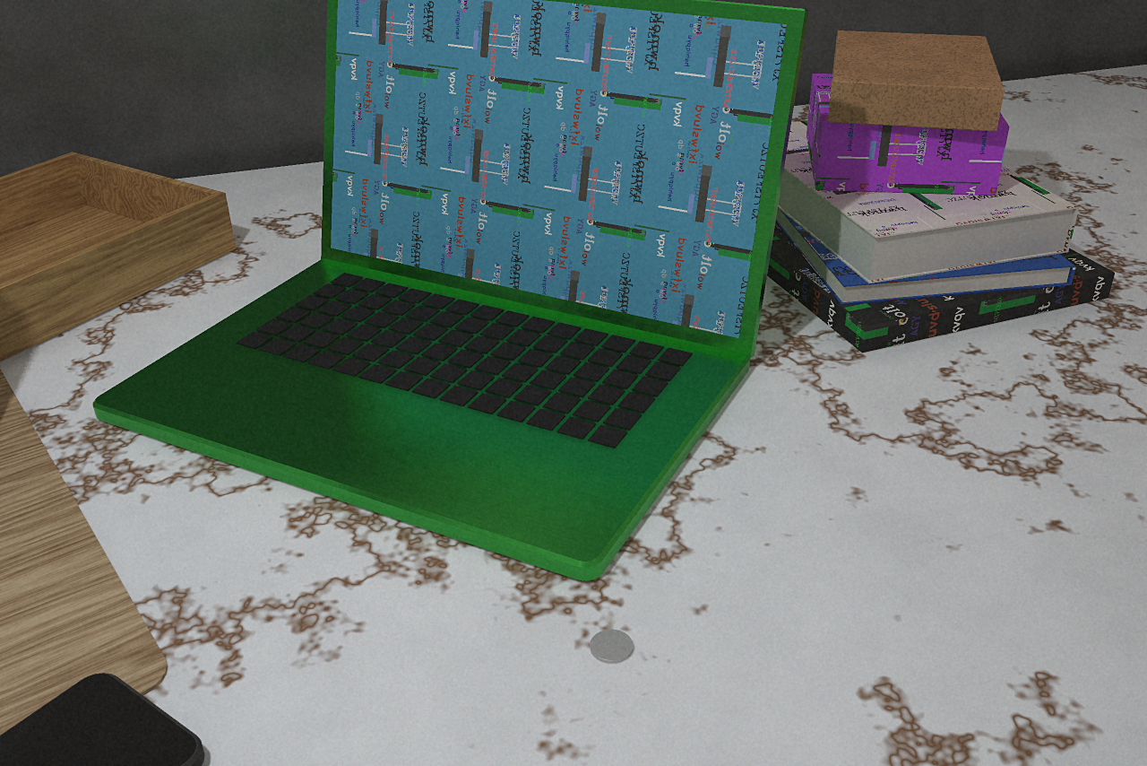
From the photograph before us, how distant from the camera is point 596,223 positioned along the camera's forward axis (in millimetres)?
688

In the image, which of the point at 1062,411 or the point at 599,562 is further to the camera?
the point at 1062,411

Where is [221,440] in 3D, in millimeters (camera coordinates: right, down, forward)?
(-191, 31, 594)

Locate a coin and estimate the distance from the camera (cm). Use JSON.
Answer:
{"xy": [611, 646], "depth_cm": 47.2}

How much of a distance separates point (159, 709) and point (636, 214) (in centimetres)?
39.2

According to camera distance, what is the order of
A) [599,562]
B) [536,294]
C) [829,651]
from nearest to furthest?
[829,651], [599,562], [536,294]

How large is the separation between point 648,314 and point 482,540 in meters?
0.22

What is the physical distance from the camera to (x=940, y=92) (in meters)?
0.69

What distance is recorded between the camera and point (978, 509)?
0.55m

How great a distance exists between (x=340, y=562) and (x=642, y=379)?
8.27 inches

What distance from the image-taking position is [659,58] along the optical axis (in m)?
0.64

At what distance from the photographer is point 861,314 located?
689 millimetres

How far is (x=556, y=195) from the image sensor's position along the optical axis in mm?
696

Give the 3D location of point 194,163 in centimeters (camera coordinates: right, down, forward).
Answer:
(-34.6, -20.0, 99.5)

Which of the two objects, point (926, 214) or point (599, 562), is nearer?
point (599, 562)

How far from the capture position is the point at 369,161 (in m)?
0.75

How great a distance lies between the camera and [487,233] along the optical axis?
2.380ft

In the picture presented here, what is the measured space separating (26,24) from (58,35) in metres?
0.03
